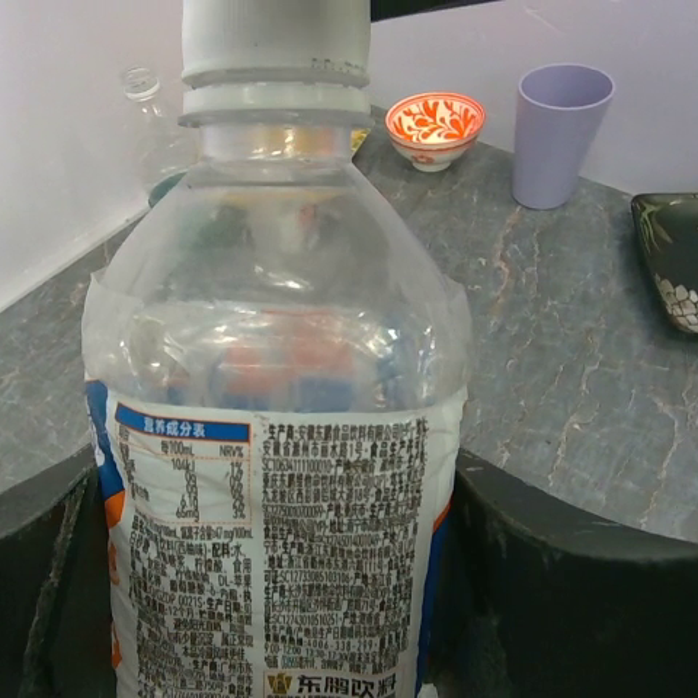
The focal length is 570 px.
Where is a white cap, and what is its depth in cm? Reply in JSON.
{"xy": [255, 54], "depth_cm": 7.9}
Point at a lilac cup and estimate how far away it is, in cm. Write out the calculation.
Pixel: (566, 98)
Opposite edges: (517, 120), (588, 149)
Apparent size = √((588 - 517)² + (149 - 120)²) = 77 px
Physical size ≈ 7.7 cm
Depth = focal length · physical size / apparent size = 570 · 7.7 / 77 = 57.0 cm
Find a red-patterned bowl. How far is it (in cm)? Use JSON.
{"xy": [434, 127], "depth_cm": 71.1}
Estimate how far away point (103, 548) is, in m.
0.066
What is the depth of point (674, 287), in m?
0.520
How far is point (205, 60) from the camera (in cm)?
8.2
